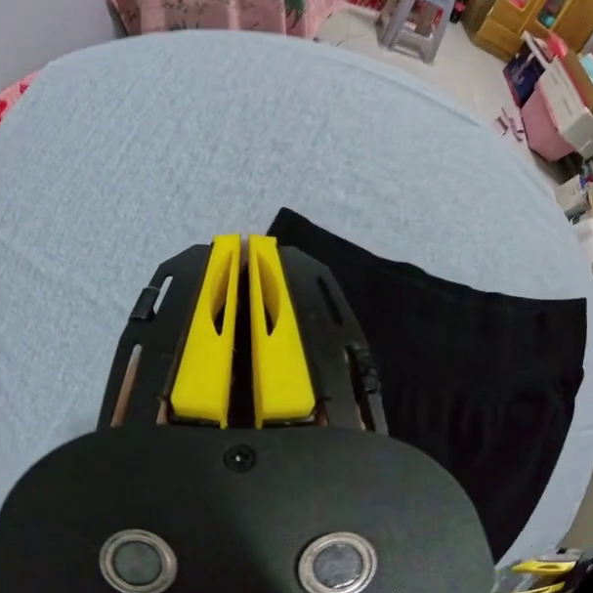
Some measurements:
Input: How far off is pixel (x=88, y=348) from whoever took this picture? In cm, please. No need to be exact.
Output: 17
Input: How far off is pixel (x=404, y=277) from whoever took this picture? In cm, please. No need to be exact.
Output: 21
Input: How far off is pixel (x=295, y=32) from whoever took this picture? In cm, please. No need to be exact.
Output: 64
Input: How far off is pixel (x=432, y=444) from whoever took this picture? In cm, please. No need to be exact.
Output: 20
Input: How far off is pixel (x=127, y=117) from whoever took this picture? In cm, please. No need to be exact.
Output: 19
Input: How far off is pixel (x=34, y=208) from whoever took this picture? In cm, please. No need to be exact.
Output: 17
